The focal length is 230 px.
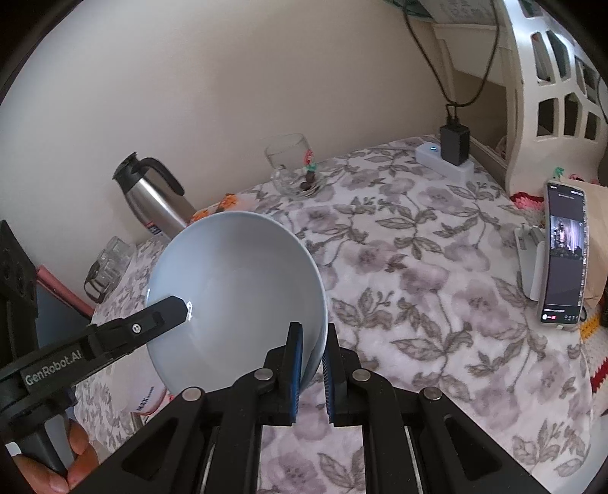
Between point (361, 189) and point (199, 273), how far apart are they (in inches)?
13.39

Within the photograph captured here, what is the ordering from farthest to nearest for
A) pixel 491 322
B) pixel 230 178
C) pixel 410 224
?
pixel 230 178 > pixel 410 224 > pixel 491 322

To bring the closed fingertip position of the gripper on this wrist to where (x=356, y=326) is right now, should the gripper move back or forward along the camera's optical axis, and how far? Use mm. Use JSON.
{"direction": "forward", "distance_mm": 139}

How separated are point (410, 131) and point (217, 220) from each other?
545 millimetres

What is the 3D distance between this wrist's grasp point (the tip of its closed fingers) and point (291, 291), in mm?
26

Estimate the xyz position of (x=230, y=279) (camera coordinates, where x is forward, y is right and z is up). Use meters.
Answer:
(0.151, -0.052, -0.008)

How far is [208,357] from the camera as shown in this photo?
137mm

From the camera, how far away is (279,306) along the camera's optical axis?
5.47 inches

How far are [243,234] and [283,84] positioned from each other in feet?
1.497

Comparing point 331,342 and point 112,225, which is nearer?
point 331,342

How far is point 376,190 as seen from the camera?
386 millimetres

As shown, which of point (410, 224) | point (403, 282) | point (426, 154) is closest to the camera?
point (403, 282)

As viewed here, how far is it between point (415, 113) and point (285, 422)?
61.2cm

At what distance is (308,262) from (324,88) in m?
0.485

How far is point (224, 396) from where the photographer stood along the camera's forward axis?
6.8 cm

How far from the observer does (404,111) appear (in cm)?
42.6

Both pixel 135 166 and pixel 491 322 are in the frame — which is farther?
pixel 135 166

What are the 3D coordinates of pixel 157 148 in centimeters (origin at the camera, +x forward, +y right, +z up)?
(47.2, -40.6, 32.2)

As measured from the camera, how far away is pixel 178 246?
133 mm

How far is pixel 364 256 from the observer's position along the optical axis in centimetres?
31.6

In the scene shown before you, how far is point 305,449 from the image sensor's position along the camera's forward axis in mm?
202

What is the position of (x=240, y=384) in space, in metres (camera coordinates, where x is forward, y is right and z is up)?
(0.072, -0.023, -0.040)

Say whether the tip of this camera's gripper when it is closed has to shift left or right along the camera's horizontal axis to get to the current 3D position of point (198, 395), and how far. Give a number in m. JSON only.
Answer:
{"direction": "left", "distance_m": 0.037}

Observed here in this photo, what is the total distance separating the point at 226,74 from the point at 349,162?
350mm

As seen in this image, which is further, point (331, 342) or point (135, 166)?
point (135, 166)

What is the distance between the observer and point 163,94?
1.191ft

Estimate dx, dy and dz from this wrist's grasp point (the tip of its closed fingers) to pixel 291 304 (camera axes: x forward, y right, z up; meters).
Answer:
(0.004, -0.011, 0.016)
